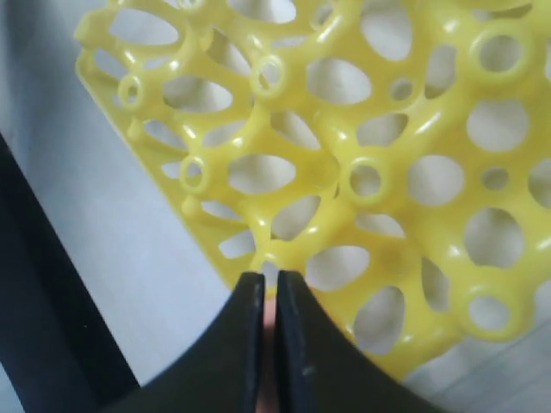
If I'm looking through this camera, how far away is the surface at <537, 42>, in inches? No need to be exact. It's about 4 inches away.
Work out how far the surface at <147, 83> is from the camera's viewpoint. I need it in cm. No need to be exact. Approximately 16 centimetres.
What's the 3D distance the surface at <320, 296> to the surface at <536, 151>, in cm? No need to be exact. My estimate is 8 centimetres.
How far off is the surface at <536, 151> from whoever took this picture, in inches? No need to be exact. Somewhere near 5 inches.
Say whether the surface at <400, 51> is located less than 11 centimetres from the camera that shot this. nope
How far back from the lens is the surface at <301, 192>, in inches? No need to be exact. Looks like 6 inches.
